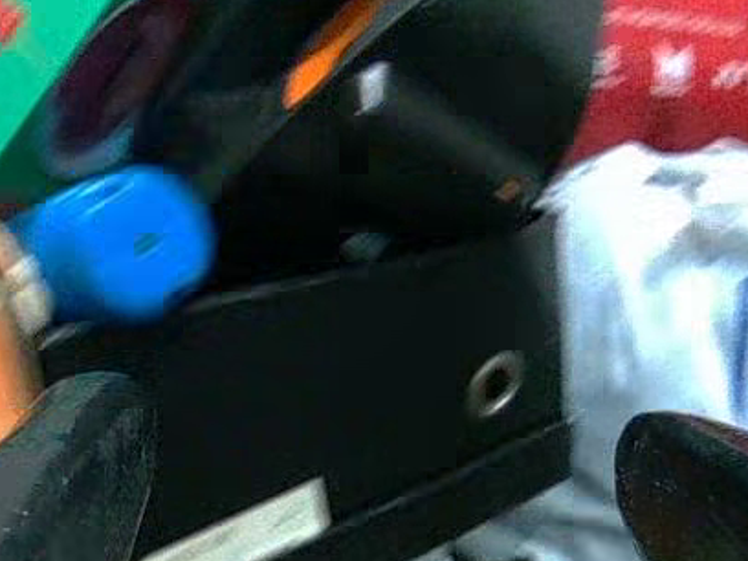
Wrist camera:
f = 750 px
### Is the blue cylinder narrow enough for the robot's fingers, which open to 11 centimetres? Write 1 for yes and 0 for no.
1

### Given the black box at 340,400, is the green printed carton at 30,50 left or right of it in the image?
left

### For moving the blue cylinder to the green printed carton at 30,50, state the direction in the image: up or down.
up

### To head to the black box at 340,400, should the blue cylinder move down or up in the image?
down

